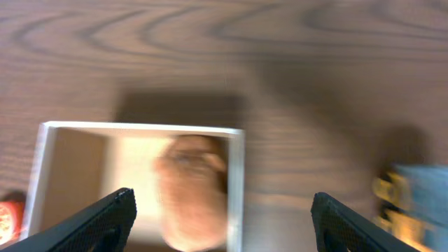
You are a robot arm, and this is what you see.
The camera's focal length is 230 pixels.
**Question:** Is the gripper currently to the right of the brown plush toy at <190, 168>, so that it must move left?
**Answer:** Yes

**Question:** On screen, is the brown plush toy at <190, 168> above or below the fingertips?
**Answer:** Above

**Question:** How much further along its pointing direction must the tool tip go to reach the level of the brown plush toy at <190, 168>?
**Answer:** 10.8 centimetres

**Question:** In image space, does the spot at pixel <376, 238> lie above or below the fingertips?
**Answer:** Below

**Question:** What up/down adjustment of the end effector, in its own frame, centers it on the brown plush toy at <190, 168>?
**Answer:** Down: 5.7 centimetres

